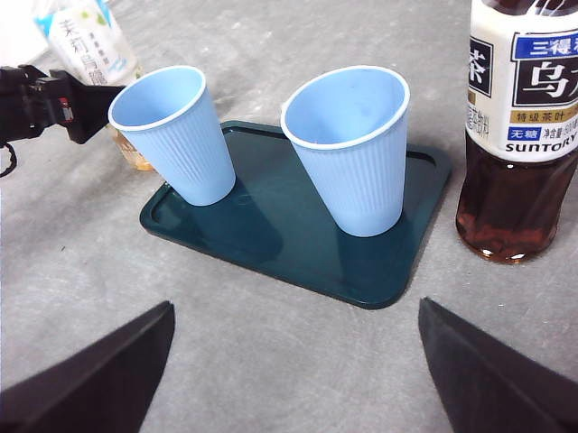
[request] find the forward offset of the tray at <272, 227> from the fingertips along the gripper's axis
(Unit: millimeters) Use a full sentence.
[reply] The forward offset of the tray at <272, 227> from the gripper's fingertips along the gripper's axis is 227 millimeters.
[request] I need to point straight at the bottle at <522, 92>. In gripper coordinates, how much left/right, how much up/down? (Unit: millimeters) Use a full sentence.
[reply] In the gripper frame, pointing the fingers straight at the bottle at <522, 92> calls for a shift of 101 millimeters right and 57 millimeters up.
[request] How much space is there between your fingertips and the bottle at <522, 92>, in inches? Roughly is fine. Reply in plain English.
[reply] Straight-line range from the fingertips to the bottle at <522, 92>: 6 inches.
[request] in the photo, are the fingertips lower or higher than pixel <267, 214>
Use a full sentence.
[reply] The fingertips are lower in the photo.
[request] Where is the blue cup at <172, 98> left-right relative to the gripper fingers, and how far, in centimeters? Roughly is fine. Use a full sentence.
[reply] For the fingers to line up with the blue cup at <172, 98>, the hand should shift 11 centimeters left.
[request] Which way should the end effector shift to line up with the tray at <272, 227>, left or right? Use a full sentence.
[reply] To line up with the tray at <272, 227>, the gripper must shift left.
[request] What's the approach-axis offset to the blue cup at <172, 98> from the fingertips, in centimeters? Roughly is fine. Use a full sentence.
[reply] Ignoring sideways offset, the blue cup at <172, 98> is ahead of the fingertips along the approach axis by 28 centimeters.
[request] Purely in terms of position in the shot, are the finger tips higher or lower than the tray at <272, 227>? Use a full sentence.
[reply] The finger tips are lower in the shot.
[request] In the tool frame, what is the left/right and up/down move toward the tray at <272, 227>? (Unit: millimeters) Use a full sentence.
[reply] To center the tray at <272, 227> on the tool axis, the gripper moves 22 millimeters left and 68 millimeters down.
